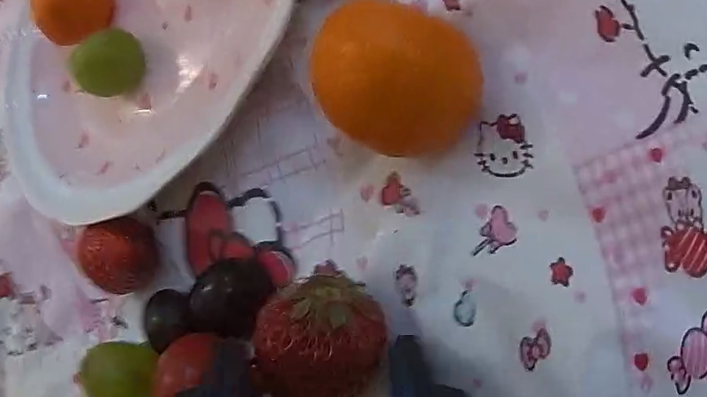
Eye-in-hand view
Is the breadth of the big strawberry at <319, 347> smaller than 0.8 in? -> No.
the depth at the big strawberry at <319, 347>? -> 111 mm.
